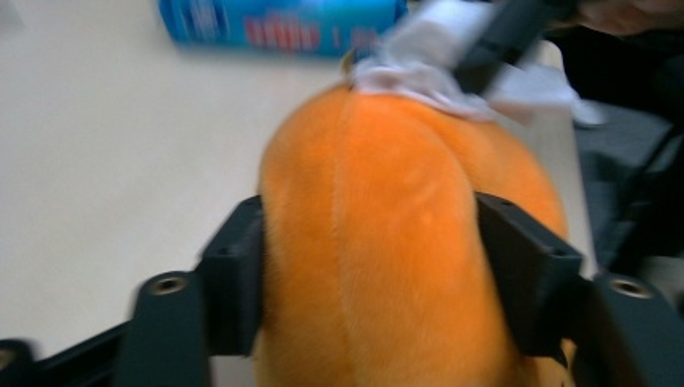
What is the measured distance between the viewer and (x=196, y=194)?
0.202 m

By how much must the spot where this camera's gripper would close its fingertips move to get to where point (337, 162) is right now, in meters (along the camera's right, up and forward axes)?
(-0.010, 0.015, -0.033)

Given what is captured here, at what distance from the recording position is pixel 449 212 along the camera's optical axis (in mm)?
80

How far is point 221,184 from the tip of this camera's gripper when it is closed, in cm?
12.6

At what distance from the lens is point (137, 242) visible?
178mm

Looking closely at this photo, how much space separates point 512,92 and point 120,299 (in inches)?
7.31

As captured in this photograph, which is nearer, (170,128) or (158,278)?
(158,278)

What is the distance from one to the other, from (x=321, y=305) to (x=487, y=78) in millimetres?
85

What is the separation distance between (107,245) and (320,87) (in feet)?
0.610

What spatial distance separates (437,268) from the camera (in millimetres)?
73

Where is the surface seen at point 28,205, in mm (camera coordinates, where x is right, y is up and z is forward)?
(-168, -6, 186)

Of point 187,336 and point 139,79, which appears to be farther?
point 139,79

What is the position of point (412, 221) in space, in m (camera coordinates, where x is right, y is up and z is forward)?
(0.015, -0.006, 0.076)

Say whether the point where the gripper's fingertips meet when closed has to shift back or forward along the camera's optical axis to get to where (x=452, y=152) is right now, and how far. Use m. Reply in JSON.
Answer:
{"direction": "back", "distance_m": 0.022}

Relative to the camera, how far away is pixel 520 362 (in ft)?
0.245

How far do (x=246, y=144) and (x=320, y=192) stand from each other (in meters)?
0.168

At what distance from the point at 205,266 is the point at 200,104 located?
0.219m

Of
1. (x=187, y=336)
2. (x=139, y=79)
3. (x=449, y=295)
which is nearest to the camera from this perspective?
(x=187, y=336)

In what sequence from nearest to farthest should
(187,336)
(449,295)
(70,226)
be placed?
(187,336) → (449,295) → (70,226)

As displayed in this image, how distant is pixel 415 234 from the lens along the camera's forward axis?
0.247ft

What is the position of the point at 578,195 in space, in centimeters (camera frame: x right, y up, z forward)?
(15.9, -0.1, 23.4)

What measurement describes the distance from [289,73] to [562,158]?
223 millimetres

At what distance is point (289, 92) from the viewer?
27.5 cm

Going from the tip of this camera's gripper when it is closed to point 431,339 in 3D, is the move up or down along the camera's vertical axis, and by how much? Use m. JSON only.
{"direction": "down", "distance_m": 0.021}

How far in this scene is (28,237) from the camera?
174 mm

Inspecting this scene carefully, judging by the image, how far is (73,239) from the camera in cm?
17.6
